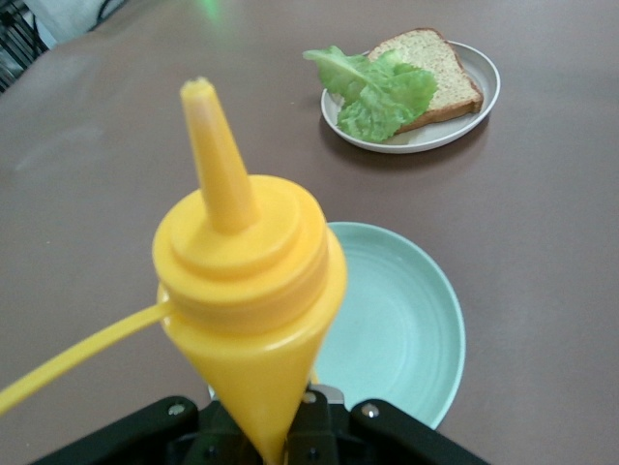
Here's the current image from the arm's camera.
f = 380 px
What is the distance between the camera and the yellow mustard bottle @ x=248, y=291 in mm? 74
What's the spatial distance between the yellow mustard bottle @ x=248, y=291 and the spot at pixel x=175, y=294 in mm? 16
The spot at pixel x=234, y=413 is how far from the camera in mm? 97
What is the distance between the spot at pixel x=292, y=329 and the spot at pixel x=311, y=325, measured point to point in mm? 4
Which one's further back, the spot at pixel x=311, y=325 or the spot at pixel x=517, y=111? spot at pixel x=517, y=111
